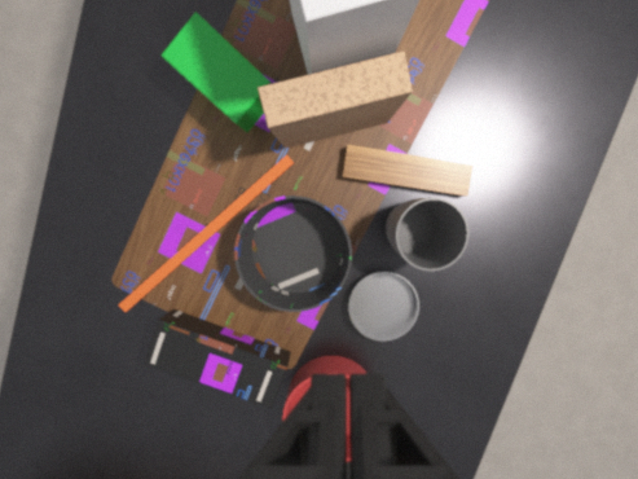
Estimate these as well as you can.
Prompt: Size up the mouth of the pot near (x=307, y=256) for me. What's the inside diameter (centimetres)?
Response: 11

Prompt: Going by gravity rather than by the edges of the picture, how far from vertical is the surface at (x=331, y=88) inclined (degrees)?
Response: 90

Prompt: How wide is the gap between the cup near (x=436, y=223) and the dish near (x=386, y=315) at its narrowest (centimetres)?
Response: 2

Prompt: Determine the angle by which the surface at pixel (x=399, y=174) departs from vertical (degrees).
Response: 90

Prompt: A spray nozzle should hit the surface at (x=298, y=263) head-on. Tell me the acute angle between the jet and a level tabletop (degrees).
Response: 90

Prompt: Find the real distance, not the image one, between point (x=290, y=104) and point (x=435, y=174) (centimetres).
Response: 19

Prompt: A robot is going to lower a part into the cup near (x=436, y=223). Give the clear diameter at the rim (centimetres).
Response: 6

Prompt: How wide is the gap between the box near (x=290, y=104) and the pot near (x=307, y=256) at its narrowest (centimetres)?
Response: 5

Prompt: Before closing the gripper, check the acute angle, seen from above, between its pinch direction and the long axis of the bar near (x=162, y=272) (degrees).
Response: 40

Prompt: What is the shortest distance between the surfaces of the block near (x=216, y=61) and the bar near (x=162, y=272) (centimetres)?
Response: 4

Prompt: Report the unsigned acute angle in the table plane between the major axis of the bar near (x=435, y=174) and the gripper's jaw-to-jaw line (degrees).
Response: 9

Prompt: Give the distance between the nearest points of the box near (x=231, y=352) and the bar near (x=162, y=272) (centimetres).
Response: 3

